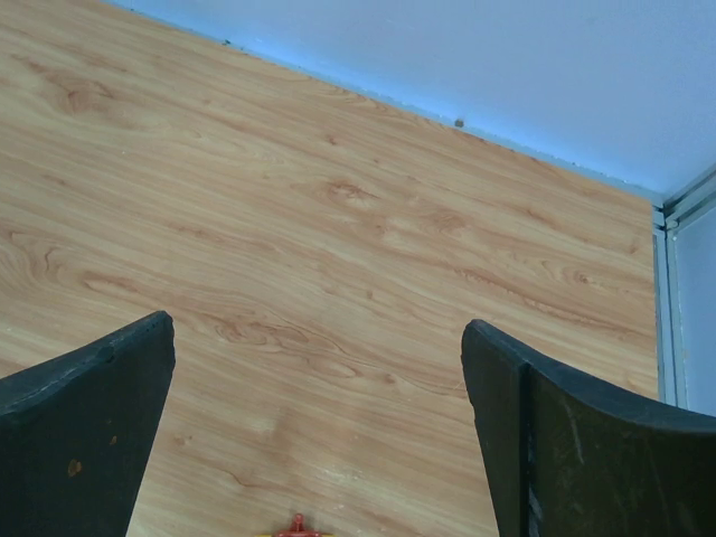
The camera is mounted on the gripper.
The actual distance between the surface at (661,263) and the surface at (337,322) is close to 41.5 centimetres.
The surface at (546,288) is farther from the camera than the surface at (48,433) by 43.5 centimetres.
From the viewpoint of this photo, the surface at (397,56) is 56.7 centimetres away.
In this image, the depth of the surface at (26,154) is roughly 46.1 centimetres.
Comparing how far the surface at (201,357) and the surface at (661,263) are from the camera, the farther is the surface at (661,263).
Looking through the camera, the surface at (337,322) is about 44.9 centimetres away.
